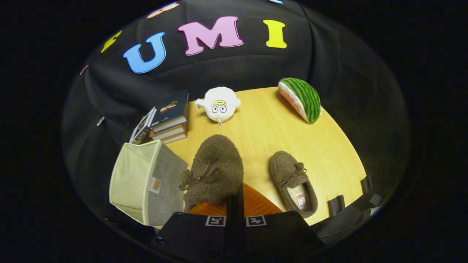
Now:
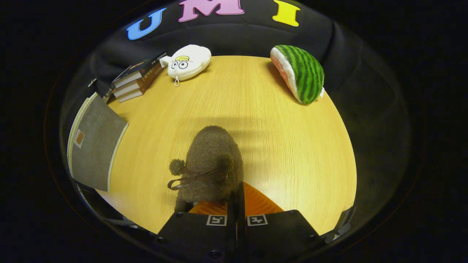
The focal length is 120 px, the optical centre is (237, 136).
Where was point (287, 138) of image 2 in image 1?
[311, 148]
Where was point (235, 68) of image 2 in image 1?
[255, 105]
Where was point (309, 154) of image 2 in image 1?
[325, 153]
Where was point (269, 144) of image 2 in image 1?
[303, 154]
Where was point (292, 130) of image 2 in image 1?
[312, 143]
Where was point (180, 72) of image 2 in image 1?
[222, 116]
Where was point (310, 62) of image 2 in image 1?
[310, 92]
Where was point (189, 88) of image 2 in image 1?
[232, 127]
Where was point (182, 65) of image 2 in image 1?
[222, 109]
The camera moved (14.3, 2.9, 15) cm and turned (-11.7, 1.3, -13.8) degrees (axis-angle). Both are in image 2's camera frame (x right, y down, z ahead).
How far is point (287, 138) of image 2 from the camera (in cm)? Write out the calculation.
Match in image 1: (311, 148)
Lens distortion: too large to triangulate
Depth by eye ≈ 23.9 cm
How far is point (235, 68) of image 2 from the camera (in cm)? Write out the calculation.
Match in image 1: (255, 105)
Lens distortion: too large to triangulate
Depth by eye ≈ 39.3 cm
